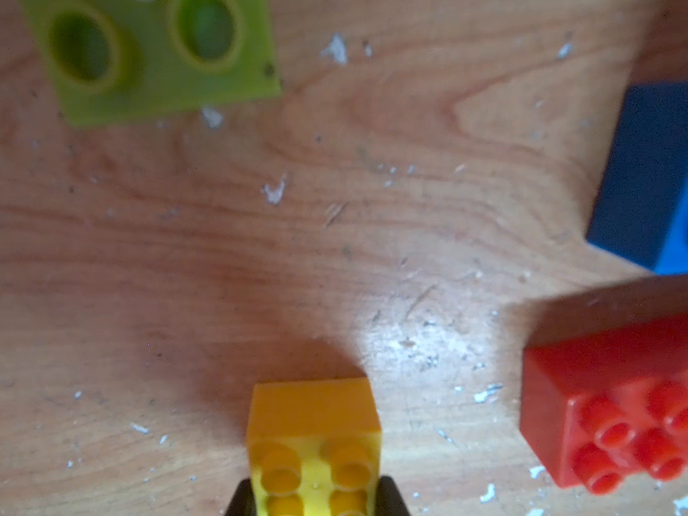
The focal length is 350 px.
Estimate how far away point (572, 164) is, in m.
0.077
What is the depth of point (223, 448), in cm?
10.4
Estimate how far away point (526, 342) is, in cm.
9.7
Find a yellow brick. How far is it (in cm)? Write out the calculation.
Location: (312, 439)
Edge pixels: (252, 481), (378, 475)
Size in the image = sqrt((378 - 252)^2 + (481 - 475)^2) = 126 px
True size ≈ 3.0 cm
Distance from the camera = focal length * true size / size in the image = 350 * 3.0 / 126 = 8.3 cm
